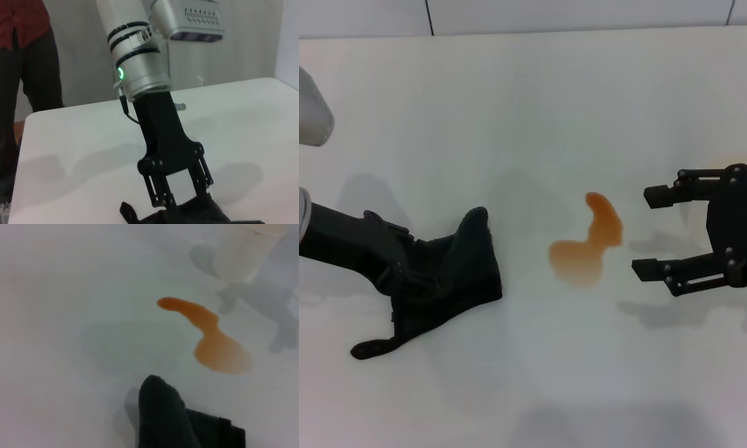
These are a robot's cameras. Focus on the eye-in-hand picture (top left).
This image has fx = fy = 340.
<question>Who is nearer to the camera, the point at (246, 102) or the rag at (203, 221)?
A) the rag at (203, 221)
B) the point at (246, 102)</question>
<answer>A</answer>
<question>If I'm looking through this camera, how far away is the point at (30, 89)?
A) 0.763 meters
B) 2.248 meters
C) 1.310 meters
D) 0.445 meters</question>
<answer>C</answer>
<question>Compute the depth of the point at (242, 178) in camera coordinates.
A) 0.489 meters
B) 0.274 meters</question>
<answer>A</answer>
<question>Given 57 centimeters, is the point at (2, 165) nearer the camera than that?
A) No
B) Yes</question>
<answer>A</answer>
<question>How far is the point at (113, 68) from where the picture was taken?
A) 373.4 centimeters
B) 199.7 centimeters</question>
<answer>B</answer>
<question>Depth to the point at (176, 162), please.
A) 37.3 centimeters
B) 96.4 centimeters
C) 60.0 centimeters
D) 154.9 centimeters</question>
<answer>A</answer>
